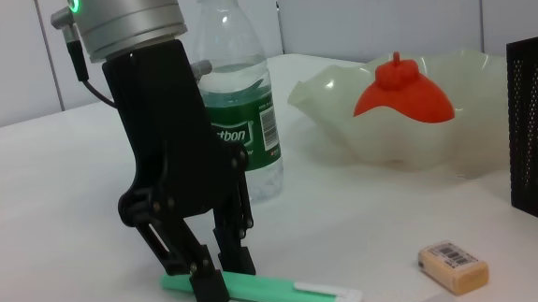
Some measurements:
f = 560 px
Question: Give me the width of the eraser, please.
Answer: 0.9 in

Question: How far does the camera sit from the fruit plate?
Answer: 17.4 in

